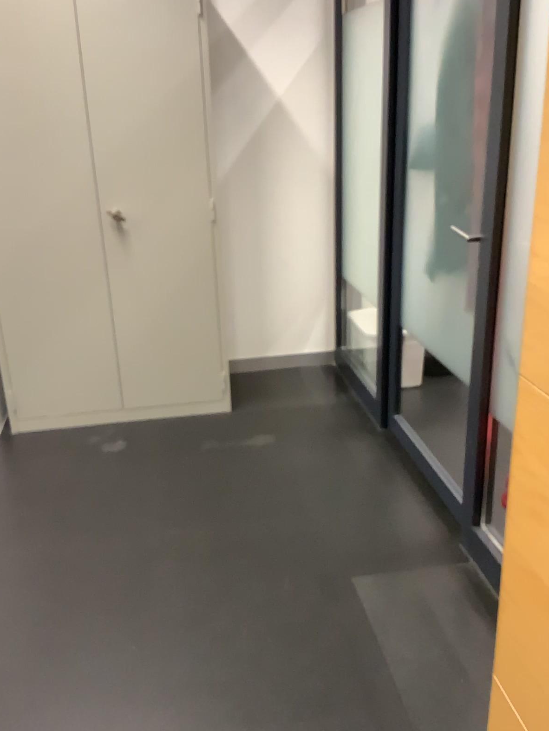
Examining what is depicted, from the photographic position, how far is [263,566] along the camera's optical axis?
239cm

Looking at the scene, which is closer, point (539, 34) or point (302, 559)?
point (539, 34)

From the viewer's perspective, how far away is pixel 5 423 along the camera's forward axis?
3393 mm

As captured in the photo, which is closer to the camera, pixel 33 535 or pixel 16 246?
pixel 33 535

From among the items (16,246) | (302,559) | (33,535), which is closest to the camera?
(302,559)

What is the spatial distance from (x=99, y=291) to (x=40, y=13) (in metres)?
1.11

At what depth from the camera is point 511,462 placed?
1.02 metres

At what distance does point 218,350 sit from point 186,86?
45.4 inches

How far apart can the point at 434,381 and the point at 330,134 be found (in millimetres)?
1331

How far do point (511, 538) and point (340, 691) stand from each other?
1.03 metres

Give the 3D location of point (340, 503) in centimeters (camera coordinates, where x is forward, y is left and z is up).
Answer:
(273, -24, -51)

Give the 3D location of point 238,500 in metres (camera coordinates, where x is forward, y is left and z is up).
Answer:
(2.77, 0.13, -0.50)

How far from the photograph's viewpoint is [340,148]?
3.74 metres

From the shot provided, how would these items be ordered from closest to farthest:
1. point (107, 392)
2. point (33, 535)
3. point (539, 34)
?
point (539, 34), point (33, 535), point (107, 392)

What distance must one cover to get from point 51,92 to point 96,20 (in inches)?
13.0

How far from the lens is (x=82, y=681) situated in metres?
1.94

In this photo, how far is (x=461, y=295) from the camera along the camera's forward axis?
243 cm

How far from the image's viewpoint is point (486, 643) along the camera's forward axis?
6.59 ft

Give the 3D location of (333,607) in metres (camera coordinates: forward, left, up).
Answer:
(2.18, -0.17, -0.71)

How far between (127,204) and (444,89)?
55.2 inches

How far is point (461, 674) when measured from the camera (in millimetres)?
1930

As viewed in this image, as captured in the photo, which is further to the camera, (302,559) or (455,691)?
(302,559)

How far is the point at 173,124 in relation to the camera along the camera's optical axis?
10.1 feet
